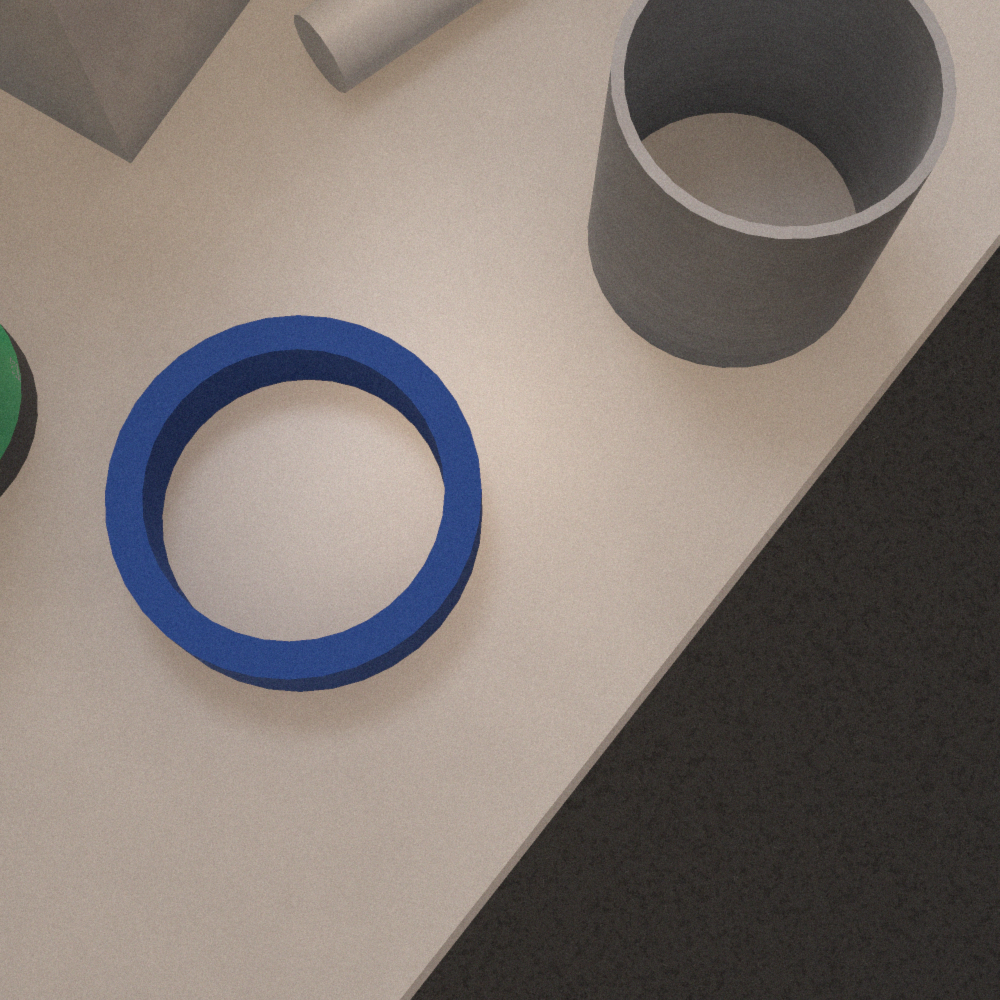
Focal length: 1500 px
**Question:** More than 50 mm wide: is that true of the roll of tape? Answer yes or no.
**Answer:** Yes

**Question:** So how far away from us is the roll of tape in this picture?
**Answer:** Relative to the camera, the roll of tape sits at a depth of 394 mm.

